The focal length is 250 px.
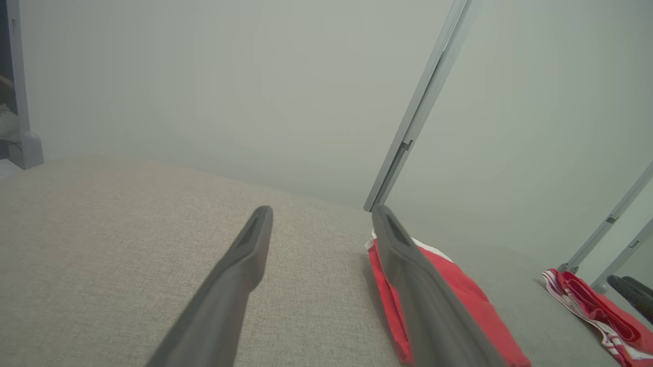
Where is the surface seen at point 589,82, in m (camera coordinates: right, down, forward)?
(0.821, -0.345, 0.725)

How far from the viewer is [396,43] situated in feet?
2.121

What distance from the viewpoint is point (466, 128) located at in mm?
773

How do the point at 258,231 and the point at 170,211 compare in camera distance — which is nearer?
the point at 258,231

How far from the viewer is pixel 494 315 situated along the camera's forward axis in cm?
27.3

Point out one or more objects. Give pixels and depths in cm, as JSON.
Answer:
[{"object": "wrists", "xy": [591, 305], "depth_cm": 39.1}, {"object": "garment", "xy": [470, 295], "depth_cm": 28.4}]

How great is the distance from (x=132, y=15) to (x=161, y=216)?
557 mm

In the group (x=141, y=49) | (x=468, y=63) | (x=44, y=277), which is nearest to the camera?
(x=44, y=277)

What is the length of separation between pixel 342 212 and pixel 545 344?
0.347 metres

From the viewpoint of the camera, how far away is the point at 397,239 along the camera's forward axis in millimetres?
84

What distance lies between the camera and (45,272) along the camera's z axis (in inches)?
7.97

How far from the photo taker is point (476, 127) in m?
0.773

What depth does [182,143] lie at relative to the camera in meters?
0.695

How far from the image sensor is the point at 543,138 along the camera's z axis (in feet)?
2.633

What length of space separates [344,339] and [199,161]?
2.157ft

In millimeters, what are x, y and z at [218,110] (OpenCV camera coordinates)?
(-282, -225, 667)

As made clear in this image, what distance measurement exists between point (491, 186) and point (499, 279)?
553mm

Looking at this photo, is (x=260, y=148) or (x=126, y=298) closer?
(x=126, y=298)
